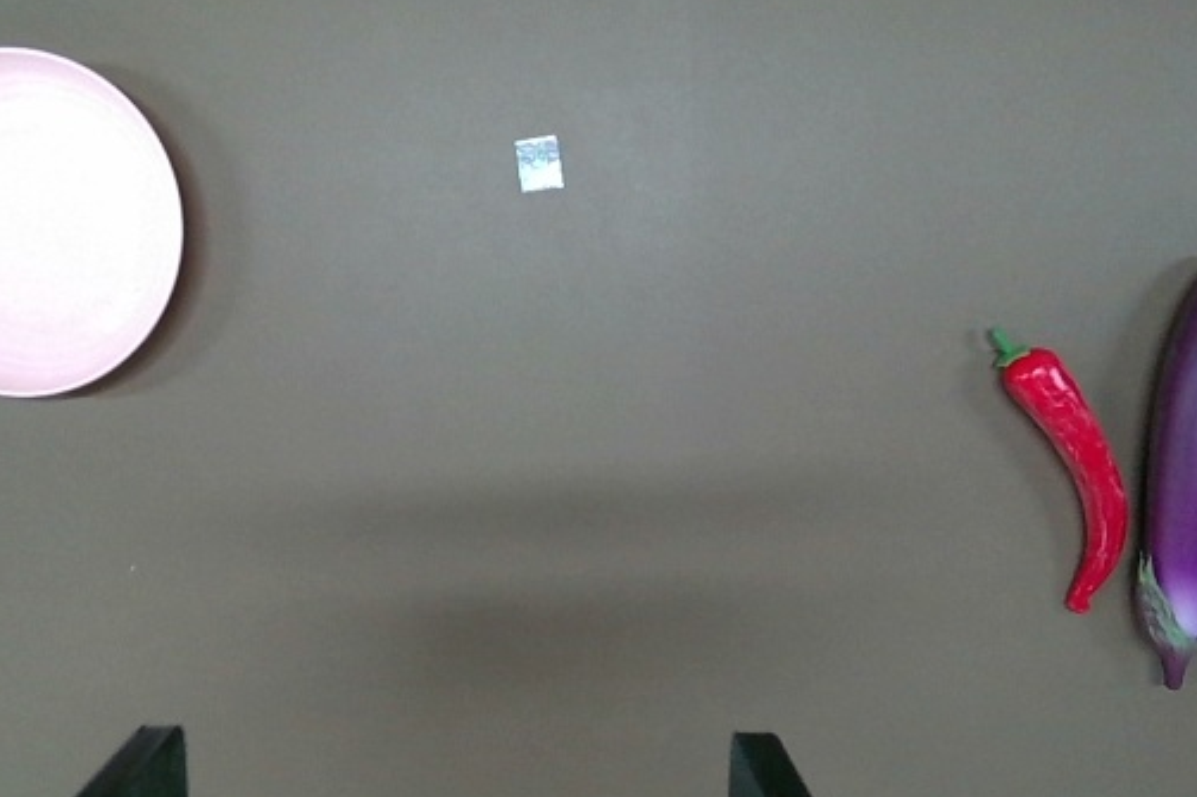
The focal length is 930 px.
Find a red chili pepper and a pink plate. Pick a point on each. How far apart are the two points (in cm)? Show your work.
Red chili pepper: at (1038, 379), depth ≈ 51.3 cm
Pink plate: at (13, 212), depth ≈ 54.2 cm
Gap in the image plane ≈ 59.9 cm
Depth gap = 54.2 - 51.3 = 2.9 cm
Total distance = sqrt(gap in the image plane^2 + depth gap^2) = sqrt(59.9^2 + 2.9^2) = 60.0 cm
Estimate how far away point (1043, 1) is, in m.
0.507
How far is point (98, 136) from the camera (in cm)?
53.3
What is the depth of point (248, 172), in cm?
53.9
